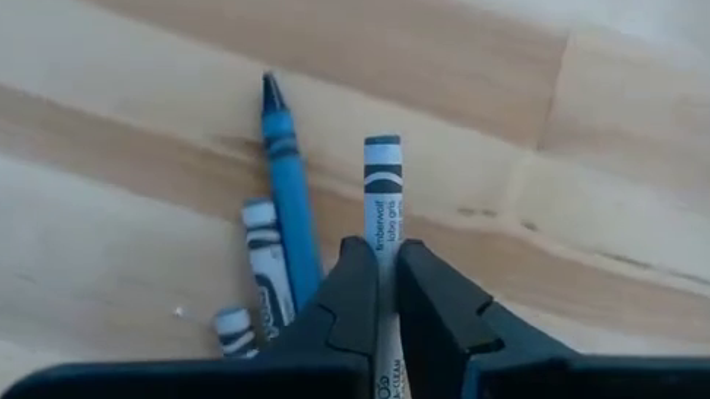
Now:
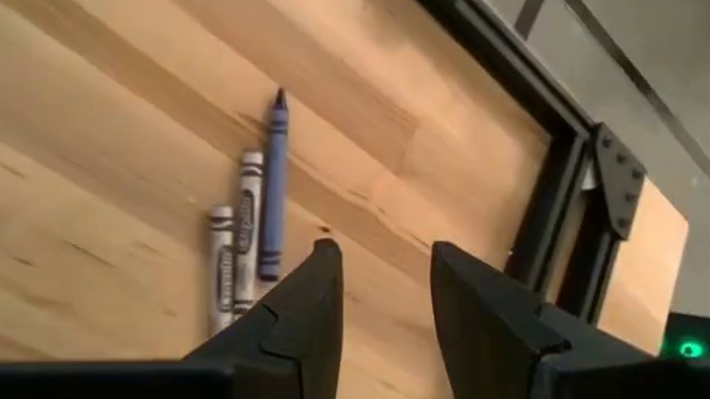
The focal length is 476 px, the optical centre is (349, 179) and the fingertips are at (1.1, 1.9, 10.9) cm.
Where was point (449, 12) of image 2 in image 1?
out of view
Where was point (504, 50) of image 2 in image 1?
out of view
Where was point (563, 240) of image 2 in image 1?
out of view
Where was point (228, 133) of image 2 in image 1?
[210, 179]
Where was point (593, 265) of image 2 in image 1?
out of view
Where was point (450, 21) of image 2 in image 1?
out of view
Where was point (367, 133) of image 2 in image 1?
[468, 96]
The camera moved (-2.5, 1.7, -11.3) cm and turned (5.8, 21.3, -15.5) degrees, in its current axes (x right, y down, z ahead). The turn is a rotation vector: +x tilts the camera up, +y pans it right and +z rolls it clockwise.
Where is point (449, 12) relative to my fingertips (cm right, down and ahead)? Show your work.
Match in image 1: out of view, so can't triangulate
Depth by eye ≈ 27.5 cm
Right of the camera = (x - centre x) × depth / focal length = (449 - 349) × 27.5 / 476 = 5.8 cm
Down from the camera = (y - centre y) × depth / focal length = (12 - 179) × 27.5 / 476 = -9.6 cm
Offset = (right, down, depth) - fingertips = (5.8, -9.6, 27.5) - (1.1, 1.9, 10.9) = (4.7, -11.5, 16.6) cm
If I closed now, would that point be between the fingertips? no
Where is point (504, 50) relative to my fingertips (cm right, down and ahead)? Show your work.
Match in image 1: out of view, so can't triangulate
Depth by eye ≈ 28.9 cm
Right of the camera = (x - centre x) × depth / focal length = (504 - 349) × 28.9 / 476 = 9.4 cm
Down from the camera = (y - centre y) × depth / focal length = (50 - 179) × 28.9 / 476 = -7.8 cm
Offset = (right, down, depth) - fingertips = (9.4, -7.8, 28.9) - (1.1, 1.9, 10.9) = (8.3, -9.7, 18.0) cm
If I closed now, would that point be between the fingertips? no
